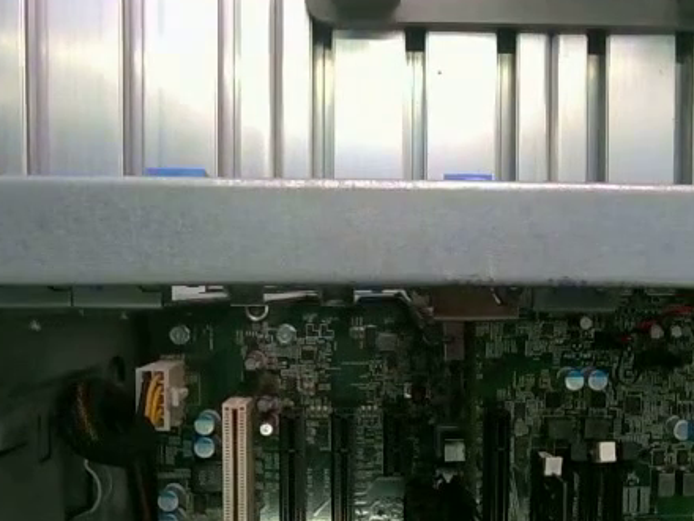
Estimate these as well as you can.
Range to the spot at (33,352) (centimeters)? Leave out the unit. 17.8
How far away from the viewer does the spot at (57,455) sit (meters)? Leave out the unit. 0.189
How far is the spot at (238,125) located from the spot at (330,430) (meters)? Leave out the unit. 0.132
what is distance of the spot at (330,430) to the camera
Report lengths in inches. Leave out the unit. 9.6
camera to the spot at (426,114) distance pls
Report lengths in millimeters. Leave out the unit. 269
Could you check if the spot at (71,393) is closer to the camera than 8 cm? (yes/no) no
